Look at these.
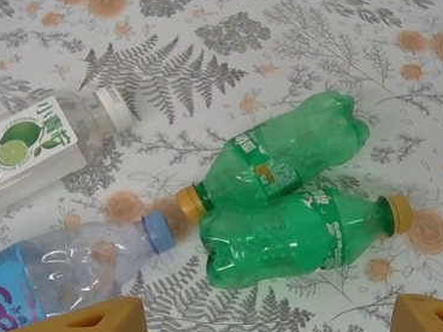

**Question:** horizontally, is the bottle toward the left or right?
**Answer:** Right.

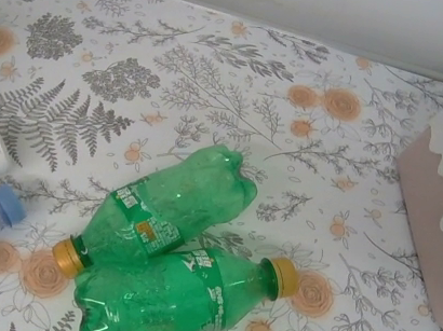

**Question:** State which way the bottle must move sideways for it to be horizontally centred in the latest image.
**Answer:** Right.

